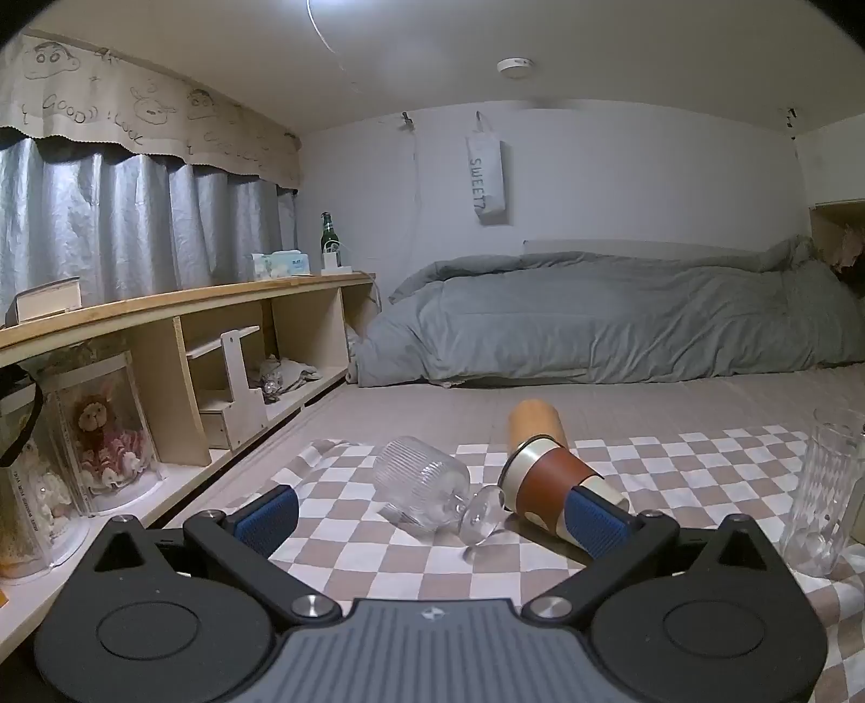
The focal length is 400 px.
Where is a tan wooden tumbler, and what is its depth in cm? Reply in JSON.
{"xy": [536, 422], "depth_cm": 44.0}
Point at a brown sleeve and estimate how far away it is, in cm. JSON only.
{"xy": [552, 484], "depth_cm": 32.6}
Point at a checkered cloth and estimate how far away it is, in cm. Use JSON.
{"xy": [676, 465], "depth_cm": 42.4}
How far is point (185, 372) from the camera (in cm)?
54.5
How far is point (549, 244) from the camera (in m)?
1.343
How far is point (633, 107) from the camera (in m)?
1.118
